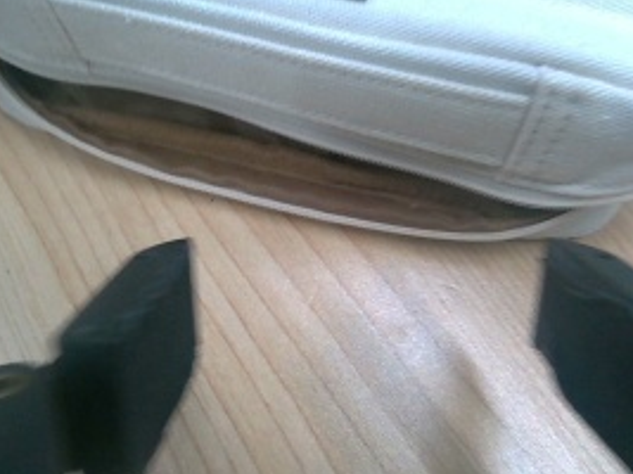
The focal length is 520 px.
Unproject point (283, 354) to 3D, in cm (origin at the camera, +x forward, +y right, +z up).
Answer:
(13.7, -0.9, -3.1)

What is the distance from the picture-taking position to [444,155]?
0.125 meters

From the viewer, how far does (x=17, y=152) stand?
0.559 feet

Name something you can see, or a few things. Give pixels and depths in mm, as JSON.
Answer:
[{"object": "pouch", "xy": [354, 65], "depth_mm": 113}]

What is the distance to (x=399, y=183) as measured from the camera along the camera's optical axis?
0.148m

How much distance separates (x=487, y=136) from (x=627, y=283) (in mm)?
51

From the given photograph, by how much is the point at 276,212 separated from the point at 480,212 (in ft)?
0.195

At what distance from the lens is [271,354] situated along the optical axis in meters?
0.137

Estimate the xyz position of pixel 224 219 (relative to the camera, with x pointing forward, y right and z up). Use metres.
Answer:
(0.156, -0.028, 0.005)

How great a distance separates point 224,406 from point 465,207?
8.5 centimetres

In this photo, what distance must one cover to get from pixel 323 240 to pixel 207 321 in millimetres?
40

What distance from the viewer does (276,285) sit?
0.146m

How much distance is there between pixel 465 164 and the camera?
126 millimetres

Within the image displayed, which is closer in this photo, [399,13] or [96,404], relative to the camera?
[96,404]

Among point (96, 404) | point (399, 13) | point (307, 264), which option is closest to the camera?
point (96, 404)

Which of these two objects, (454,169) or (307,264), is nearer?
(454,169)

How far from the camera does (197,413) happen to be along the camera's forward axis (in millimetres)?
131

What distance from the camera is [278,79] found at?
12.2cm
